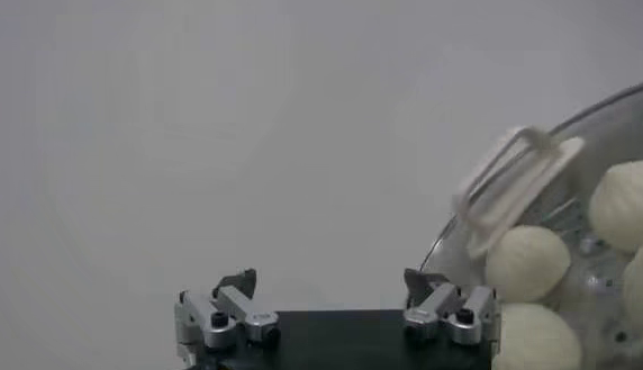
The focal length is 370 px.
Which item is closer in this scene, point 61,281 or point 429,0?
point 61,281

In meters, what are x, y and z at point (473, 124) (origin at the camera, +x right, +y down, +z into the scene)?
(0.259, -0.103, 0.635)

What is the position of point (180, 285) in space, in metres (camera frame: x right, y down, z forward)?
(-0.226, 0.160, 0.581)

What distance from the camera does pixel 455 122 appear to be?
0.633 meters

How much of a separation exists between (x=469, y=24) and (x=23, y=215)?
2.647ft

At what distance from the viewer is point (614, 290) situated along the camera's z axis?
276 mm

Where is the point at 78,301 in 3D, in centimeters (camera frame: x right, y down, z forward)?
(-38.7, 18.6, 56.9)

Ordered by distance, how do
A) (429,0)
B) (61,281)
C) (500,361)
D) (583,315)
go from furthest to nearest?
(429,0)
(61,281)
(583,315)
(500,361)

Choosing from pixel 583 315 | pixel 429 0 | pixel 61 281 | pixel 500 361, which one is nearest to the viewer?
pixel 500 361

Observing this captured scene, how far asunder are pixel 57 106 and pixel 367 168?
514 mm

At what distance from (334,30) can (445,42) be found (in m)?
0.193

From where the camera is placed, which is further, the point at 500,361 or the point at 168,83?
the point at 168,83

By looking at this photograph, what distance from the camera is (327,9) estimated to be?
627 mm

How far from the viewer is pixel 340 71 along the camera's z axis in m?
0.622

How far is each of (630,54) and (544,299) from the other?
0.597m

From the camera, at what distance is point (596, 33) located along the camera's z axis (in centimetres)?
66.7

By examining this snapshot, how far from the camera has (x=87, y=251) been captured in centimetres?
57.4

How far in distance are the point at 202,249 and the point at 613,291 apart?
1.680ft

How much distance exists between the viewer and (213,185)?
59.4cm

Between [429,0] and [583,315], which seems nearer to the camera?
[583,315]

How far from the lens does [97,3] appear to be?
59.7 centimetres

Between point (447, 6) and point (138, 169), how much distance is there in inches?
23.25

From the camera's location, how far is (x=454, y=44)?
64.2 centimetres
